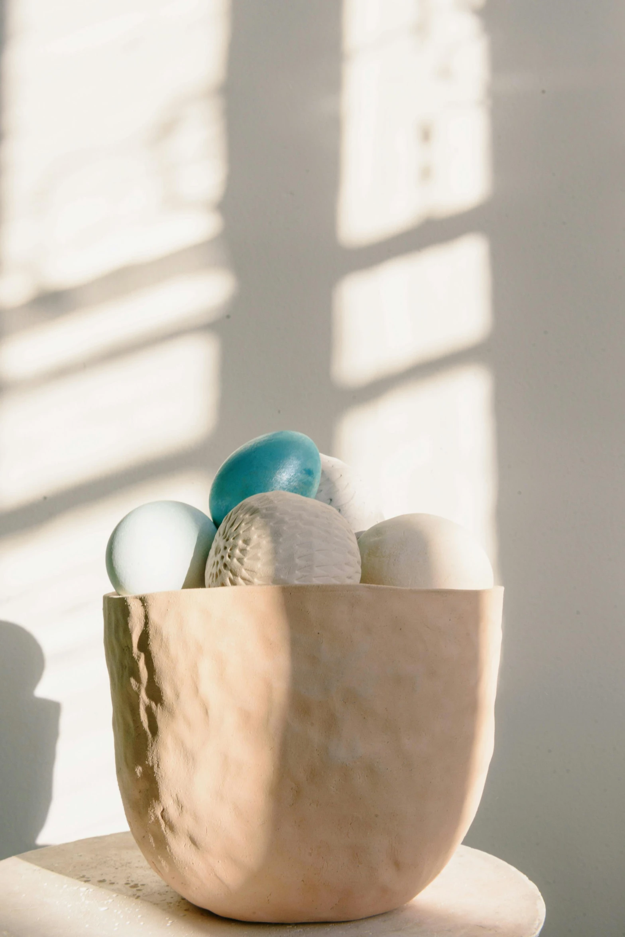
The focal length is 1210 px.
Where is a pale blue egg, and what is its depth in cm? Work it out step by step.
Location: (266, 470)
Endpoints: (211, 494), (318, 450)
Size in pixels = sqrt((318 - 211)^2 + (494 - 450)^2) = 116 px
Actual size ≈ 4.8 cm
Depth = focal length * actual size / size in pixels = 1210 * 4.8 / 116 = 50.1 cm
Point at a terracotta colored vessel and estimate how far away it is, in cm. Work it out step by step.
Location: (303, 739)
Endpoints: (118, 756), (491, 722)
Size in pixels = sqrt((491 - 118)^2 + (756 - 722)^2) = 375 px
Actual size ≈ 13.6 cm
Depth = focal length * actual size / size in pixels = 1210 * 13.6 / 375 = 43.9 cm
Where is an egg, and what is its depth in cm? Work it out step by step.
Location: (283, 543)
Endpoints: (211, 547), (356, 541)
Size in pixels = sqrt((356 - 211)^2 + (547 - 541)^2) = 145 px
Actual size ≈ 5.4 cm
Depth = focal length * actual size / size in pixels = 1210 * 5.4 / 145 = 45.1 cm
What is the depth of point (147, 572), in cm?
48.1
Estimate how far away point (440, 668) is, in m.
0.446
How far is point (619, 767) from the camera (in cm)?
67.3
